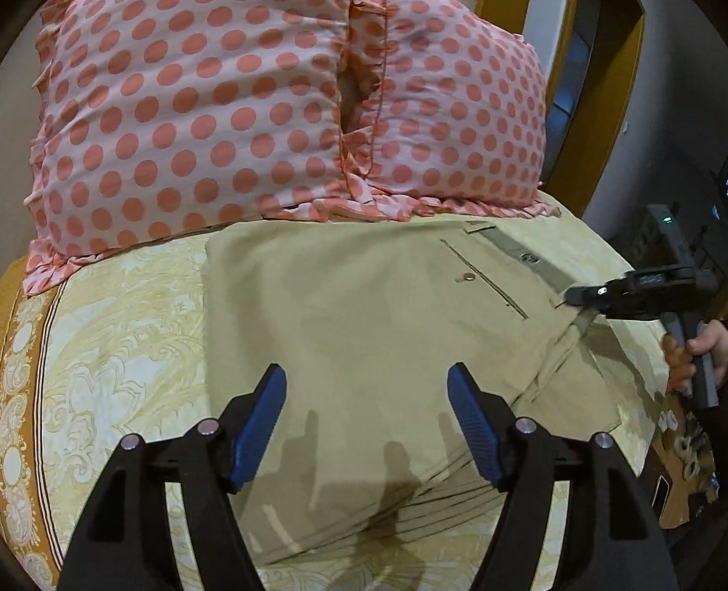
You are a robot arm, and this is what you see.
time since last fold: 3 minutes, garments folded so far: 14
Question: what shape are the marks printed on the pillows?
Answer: round dots

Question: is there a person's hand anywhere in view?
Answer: yes, a hand is holding a gripper on the right side.

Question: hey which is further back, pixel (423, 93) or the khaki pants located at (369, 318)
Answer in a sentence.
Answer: Of pixel (423, 93) and the khaki pants located at (369, 318), the camera is farther from pixel (423, 93).

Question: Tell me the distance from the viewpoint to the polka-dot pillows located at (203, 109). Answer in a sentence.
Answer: Looking through the camera, the polka-dot pillows located at (203, 109) is about 22.5 cm away.

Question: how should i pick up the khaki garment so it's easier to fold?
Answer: pinch it gently by the edges or corners and lift slowly so it doesn't bunch up.

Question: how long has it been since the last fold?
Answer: 3 minutes

